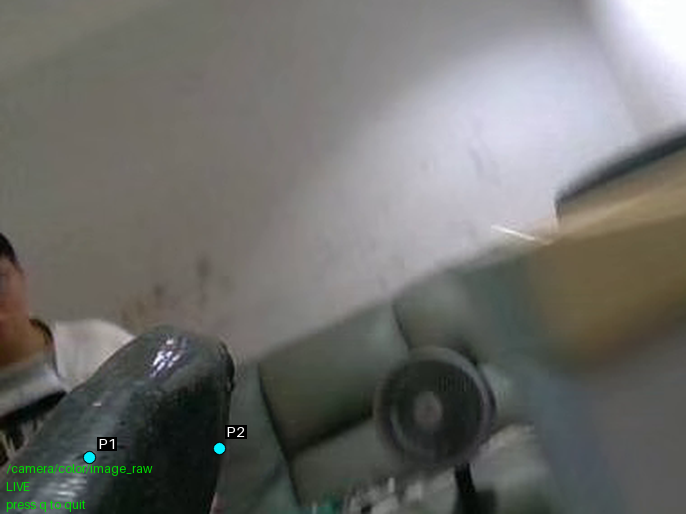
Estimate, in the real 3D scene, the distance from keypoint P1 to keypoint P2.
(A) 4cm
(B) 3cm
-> B
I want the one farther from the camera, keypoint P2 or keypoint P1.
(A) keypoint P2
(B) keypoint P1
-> A
